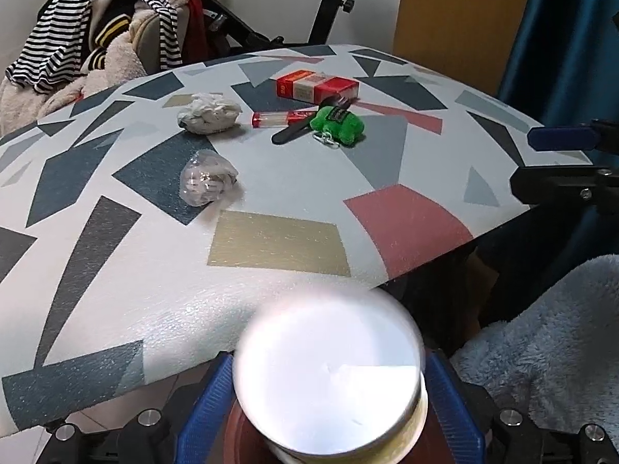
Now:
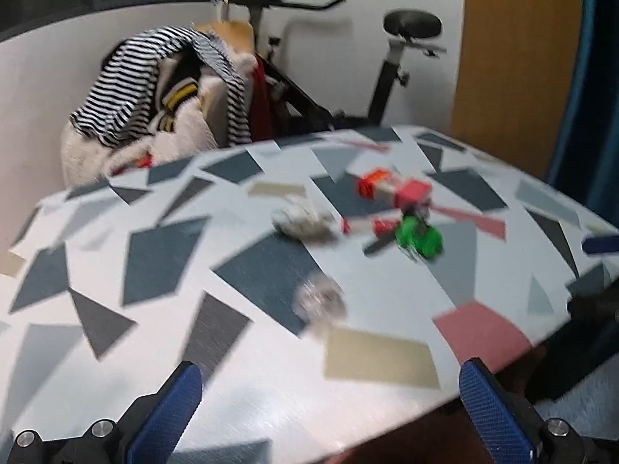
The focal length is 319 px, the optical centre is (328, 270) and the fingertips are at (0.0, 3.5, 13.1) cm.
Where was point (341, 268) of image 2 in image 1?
[245, 157]
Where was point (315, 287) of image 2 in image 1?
[201, 167]
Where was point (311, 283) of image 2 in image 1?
[196, 162]
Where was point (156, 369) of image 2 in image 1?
[47, 279]
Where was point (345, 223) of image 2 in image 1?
[256, 117]
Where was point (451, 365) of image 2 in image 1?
[366, 249]
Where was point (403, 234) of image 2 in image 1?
[318, 121]
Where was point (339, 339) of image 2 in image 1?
[229, 222]
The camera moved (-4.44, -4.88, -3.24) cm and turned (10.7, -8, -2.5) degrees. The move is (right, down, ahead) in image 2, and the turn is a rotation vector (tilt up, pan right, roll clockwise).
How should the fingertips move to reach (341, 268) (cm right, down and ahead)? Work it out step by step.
Match in image 1: (245, 157)
Lens distortion: too large to triangulate
Depth: about 31.4 cm
Right of the camera = (x - centre x) * depth / focal length = (341 - 328) * 31.4 / 319 = 1.3 cm
Down from the camera = (y - centre y) * depth / focal length = (268 - 270) * 31.4 / 319 = -0.2 cm
From the fingertips = (right, down, depth) - fingertips = (1.3, -0.2, 31.4) - (0.0, 3.5, 13.1) = (1.3, -3.7, 18.3) cm
Between the fingers? no
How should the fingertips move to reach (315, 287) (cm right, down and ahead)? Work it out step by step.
Match in image 1: (201, 167)
Lens distortion: too large to triangulate
Depth: about 25.3 cm
Right of the camera = (x - centre x) * depth / focal length = (315 - 328) * 25.3 / 319 = -1.0 cm
Down from the camera = (y - centre y) * depth / focal length = (287 - 270) * 25.3 / 319 = 1.3 cm
From the fingertips = (right, down, depth) - fingertips = (-1.0, 1.3, 25.3) - (0.0, 3.5, 13.1) = (-1.0, -2.2, 12.2) cm
Between the fingers? no
